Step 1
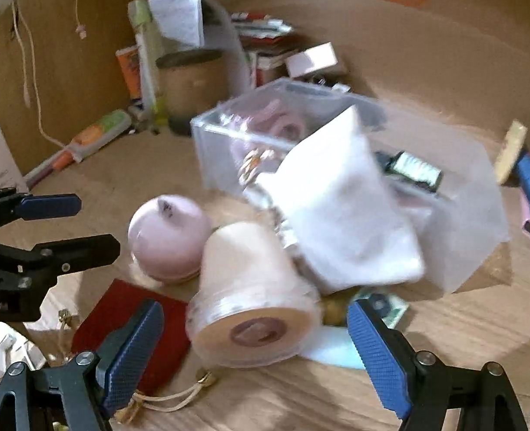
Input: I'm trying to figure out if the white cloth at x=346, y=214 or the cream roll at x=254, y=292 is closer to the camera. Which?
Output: the cream roll
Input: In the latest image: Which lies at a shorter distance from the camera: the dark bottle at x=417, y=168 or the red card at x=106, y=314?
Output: the red card
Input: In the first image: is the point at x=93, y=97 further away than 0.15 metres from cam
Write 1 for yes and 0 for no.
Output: 1
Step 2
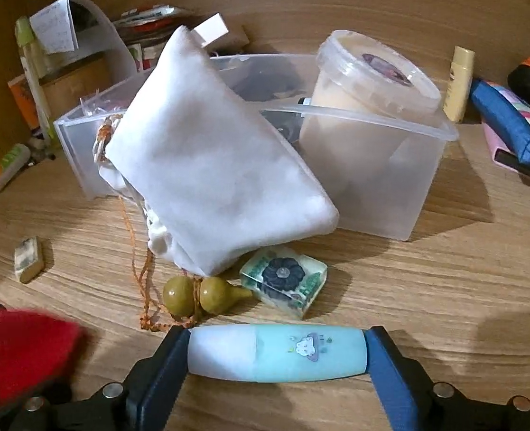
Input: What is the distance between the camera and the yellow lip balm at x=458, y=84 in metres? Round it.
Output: approximately 0.28 metres
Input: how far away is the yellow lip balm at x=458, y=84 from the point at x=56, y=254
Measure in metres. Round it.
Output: approximately 0.44 metres
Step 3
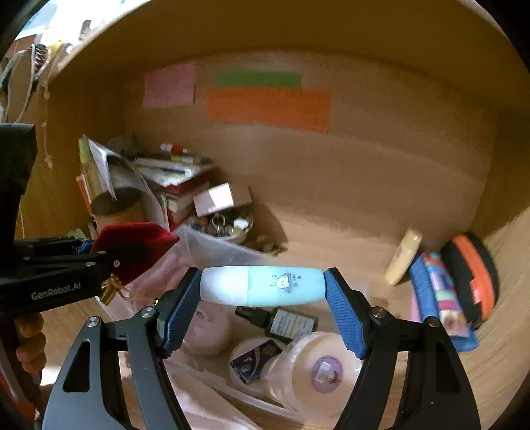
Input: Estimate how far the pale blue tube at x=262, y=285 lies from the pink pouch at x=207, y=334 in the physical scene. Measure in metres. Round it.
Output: approximately 0.12 metres
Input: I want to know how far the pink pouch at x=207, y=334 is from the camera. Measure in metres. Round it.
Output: approximately 0.18 metres
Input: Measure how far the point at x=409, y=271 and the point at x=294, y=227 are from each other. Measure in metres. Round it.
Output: approximately 0.22 metres
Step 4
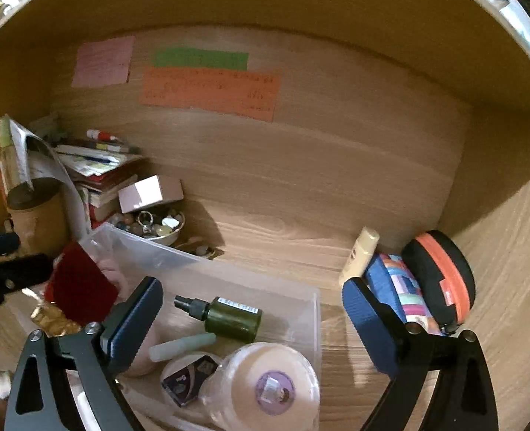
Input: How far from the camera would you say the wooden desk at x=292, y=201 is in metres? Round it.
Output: approximately 0.33 metres
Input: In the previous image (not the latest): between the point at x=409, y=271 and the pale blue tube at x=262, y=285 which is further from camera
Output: the point at x=409, y=271
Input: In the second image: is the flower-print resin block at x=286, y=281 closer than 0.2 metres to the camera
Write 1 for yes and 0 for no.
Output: 1
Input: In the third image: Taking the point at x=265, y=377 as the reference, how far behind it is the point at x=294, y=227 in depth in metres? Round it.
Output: approximately 0.22 metres
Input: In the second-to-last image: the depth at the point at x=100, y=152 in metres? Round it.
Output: approximately 0.20 metres
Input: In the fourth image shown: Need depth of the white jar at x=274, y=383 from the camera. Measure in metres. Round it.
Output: approximately 0.11 metres
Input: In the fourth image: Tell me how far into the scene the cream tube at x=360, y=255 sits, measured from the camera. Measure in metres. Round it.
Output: approximately 0.30 metres
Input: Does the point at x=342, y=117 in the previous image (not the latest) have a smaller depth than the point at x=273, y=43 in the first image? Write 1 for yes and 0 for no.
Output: 1
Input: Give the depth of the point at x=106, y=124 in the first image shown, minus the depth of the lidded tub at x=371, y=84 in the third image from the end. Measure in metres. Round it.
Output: 0.24 metres
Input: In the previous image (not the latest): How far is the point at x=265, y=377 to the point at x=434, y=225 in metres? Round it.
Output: approximately 0.35 metres
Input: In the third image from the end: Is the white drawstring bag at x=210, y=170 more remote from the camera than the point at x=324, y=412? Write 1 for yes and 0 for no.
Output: 1
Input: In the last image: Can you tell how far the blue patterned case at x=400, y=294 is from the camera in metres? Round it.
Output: approximately 0.24 metres
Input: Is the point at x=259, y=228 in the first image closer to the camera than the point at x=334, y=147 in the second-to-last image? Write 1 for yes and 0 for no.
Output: 1
